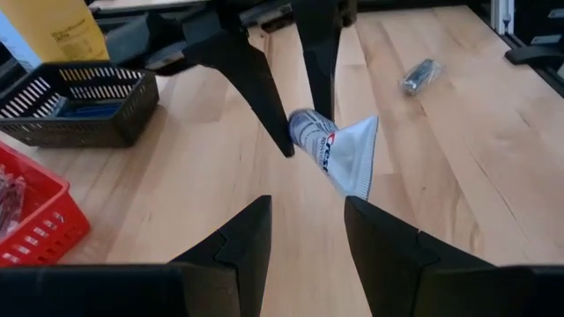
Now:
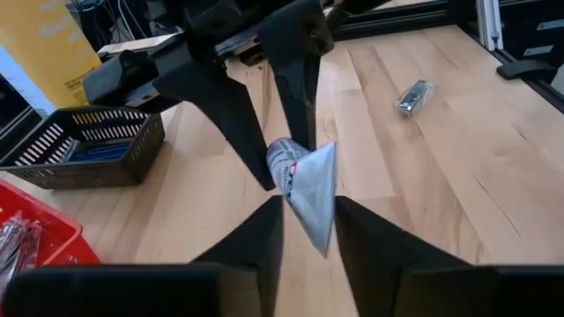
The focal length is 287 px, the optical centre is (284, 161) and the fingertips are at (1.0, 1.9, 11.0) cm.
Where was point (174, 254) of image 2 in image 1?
[166, 220]
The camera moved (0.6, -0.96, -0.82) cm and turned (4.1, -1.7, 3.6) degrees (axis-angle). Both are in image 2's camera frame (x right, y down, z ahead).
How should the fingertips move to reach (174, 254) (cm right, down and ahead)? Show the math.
In image 1: (166, 220)
Lens distortion: small
Corrected for the turn = (166, 220) rotated by (-4.1, 1.7, -3.6) degrees = (178, 248)
Parallax in y = 248 - 254 = -6 px, too small to triangulate
Depth ≈ 25.4 cm
Right of the camera ≈ -9.8 cm
Down from the camera ≈ 8.4 cm
From the fingertips = (right, down, depth) - fingertips = (-9.8, 8.4, 25.4) - (1.0, 1.9, 11.0) = (-10.8, 6.5, 14.4) cm
Between the fingers? no
